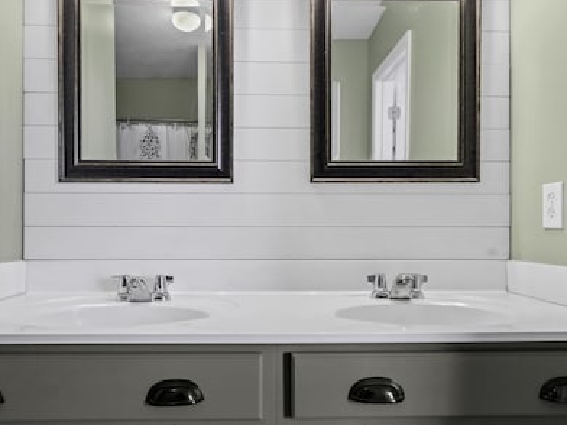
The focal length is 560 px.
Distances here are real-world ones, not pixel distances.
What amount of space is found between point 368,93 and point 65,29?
2.88 feet

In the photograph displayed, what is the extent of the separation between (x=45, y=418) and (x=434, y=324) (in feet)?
3.22

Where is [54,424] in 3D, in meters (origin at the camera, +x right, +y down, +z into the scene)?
(-0.43, 0.40, 1.02)

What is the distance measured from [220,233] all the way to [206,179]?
0.52 ft

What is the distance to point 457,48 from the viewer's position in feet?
5.43

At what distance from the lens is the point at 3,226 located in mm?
1464

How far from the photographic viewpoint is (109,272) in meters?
1.57

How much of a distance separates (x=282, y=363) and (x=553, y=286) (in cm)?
77

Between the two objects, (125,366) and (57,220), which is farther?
(57,220)

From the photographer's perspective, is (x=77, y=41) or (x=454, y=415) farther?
(x=77, y=41)

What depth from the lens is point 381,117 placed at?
63.8 inches

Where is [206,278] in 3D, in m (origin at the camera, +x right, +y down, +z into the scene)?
(-0.22, 0.19, 1.59)

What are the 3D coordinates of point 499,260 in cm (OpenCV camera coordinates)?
(63, 14, 165)

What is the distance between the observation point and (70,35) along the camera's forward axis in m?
1.58

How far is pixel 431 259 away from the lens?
1.64 metres

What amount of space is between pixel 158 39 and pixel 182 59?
9cm

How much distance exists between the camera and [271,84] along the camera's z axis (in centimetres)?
163

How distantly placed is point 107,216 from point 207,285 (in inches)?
13.7

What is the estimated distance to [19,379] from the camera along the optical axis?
101 cm

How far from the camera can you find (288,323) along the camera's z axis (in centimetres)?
114
